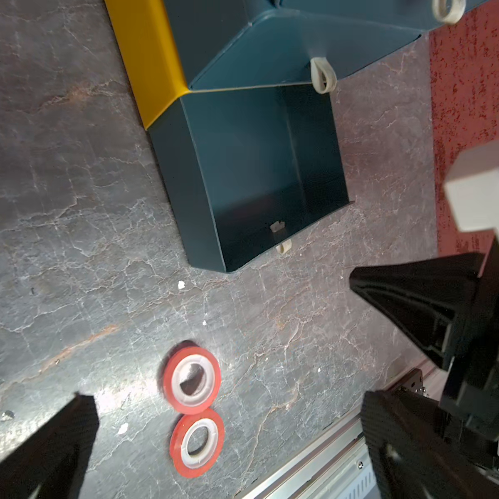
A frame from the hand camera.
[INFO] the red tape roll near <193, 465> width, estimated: 5.4 cm
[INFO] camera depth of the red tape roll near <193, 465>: 25.4 cm
